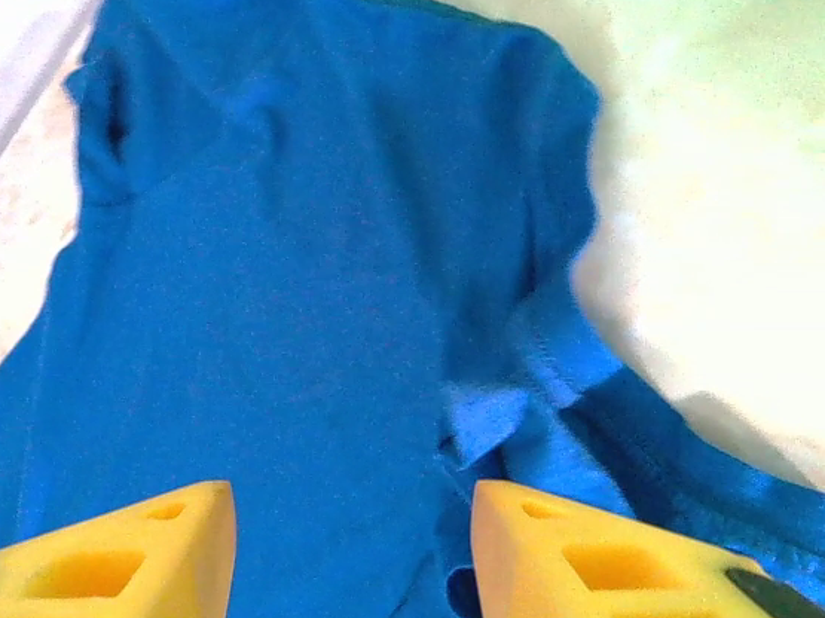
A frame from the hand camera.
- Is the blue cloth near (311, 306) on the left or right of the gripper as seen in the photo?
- left
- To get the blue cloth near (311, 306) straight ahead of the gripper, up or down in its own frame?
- down
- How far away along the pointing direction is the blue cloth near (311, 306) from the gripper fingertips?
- 16.0 centimetres
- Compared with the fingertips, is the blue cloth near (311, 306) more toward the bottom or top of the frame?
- top
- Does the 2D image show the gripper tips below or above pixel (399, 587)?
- above
